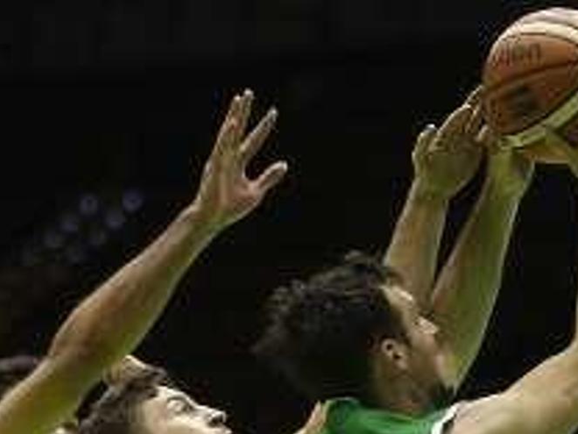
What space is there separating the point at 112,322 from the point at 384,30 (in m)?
12.9

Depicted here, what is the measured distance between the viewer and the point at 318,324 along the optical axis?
273 inches

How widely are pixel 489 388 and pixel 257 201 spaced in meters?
14.0

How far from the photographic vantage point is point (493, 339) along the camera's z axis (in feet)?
67.1

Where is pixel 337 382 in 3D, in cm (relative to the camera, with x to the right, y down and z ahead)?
(8, 28, 687)

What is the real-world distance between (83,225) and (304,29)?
3858 mm

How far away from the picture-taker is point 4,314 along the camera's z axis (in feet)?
71.6

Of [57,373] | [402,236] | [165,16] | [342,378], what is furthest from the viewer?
[165,16]

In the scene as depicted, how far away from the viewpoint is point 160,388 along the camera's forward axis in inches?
312

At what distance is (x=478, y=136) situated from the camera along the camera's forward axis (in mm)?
7954

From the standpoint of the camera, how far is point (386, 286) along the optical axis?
280 inches

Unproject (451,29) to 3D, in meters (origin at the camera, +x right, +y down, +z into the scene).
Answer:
(0.72, -0.83, 18.11)

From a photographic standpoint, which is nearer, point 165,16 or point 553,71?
point 553,71

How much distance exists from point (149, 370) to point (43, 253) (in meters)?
14.2

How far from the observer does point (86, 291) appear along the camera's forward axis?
848 inches

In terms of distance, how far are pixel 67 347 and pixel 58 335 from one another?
0.09m

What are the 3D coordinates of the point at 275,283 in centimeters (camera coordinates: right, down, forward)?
(-7, 34, 2083)

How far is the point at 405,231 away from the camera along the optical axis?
8.17 metres

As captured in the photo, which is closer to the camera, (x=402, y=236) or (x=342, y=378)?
(x=342, y=378)

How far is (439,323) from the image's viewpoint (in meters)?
7.86

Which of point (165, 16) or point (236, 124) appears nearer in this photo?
point (236, 124)

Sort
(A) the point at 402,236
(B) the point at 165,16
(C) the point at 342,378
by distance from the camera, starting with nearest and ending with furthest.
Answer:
1. (C) the point at 342,378
2. (A) the point at 402,236
3. (B) the point at 165,16

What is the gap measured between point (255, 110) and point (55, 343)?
46.6 feet
